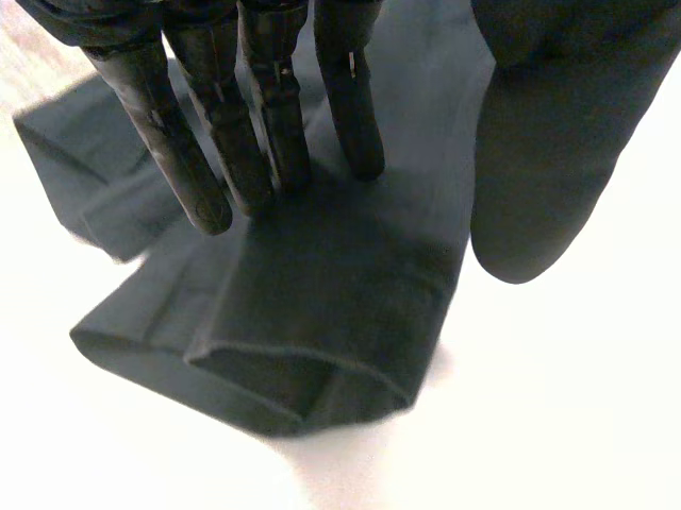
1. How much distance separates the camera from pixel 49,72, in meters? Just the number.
0.661
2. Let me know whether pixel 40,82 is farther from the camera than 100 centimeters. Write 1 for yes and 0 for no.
0
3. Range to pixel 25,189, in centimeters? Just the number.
44.8
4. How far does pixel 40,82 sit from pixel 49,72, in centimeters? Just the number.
2.1
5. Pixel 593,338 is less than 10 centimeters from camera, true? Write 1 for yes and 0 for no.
0
